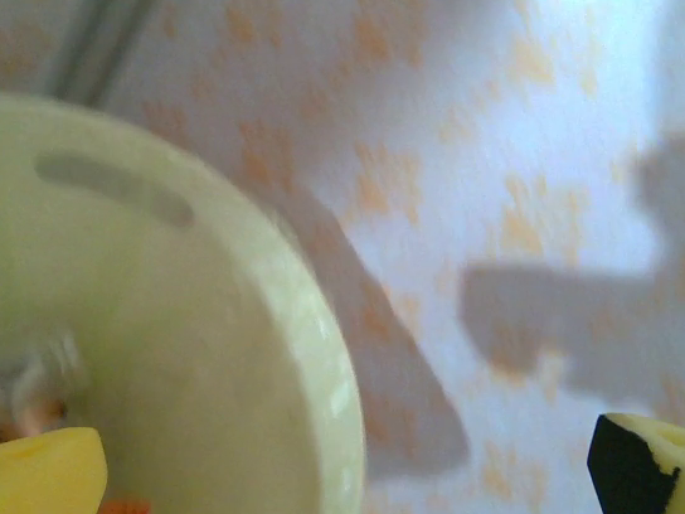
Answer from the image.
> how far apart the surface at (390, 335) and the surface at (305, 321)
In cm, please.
It comes to 9.1 cm.
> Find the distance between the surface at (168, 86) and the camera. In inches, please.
Depth: 14.6 in.
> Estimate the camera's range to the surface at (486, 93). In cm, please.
I'd estimate 27.0 cm.
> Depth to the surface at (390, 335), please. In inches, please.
13.9 in.
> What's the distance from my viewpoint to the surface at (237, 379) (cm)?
31.3 cm, roughly.
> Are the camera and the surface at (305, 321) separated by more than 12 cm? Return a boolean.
True
